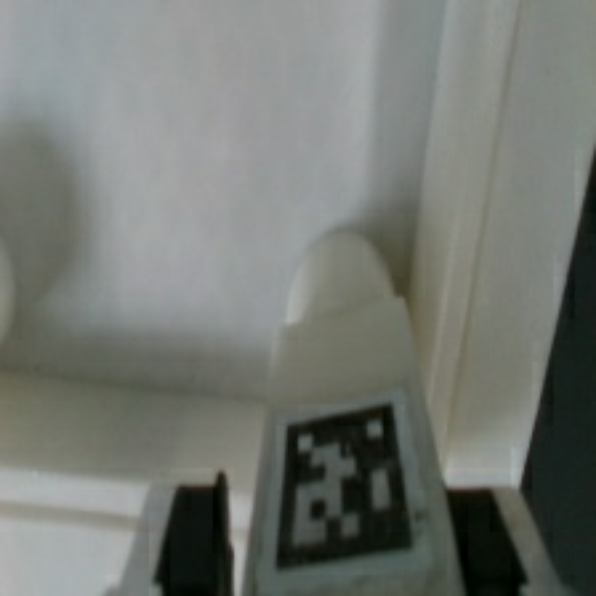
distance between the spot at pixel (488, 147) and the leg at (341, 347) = 1.6 inches.
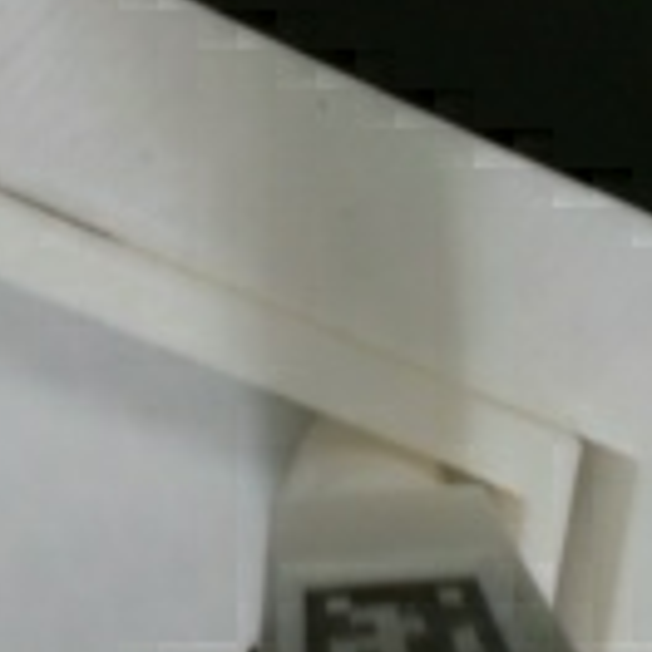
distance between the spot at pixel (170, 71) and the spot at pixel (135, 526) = 2.2 inches.
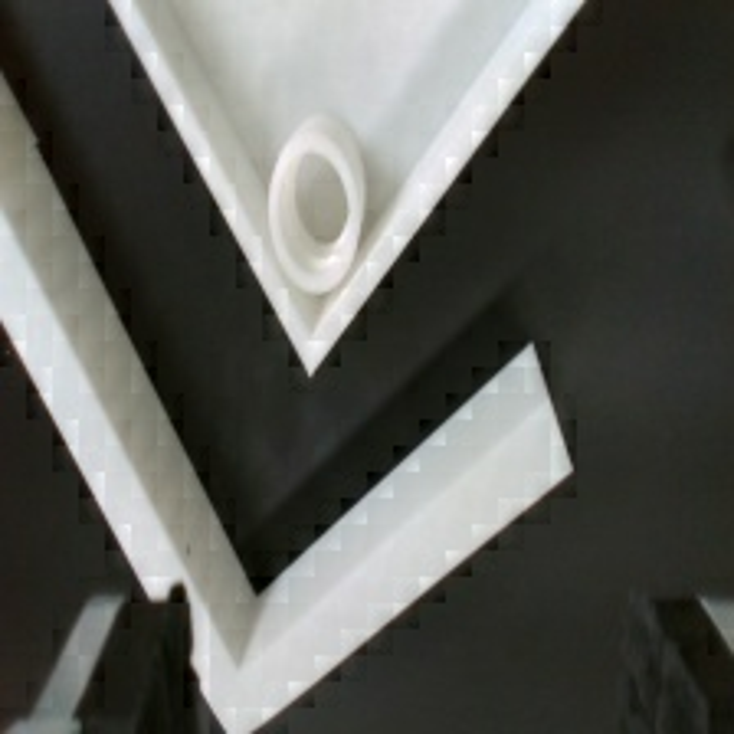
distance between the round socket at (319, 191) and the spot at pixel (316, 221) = 0.3 inches.
